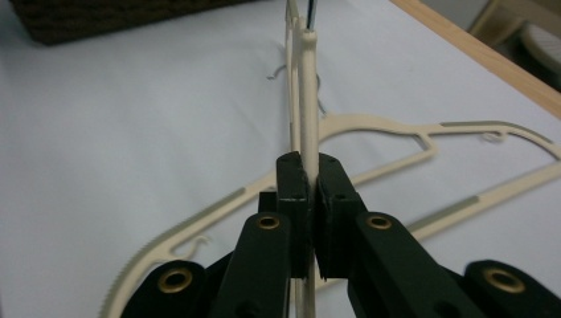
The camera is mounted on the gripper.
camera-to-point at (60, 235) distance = 18 centimeters
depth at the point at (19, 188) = 20 centimeters
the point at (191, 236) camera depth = 19 centimeters
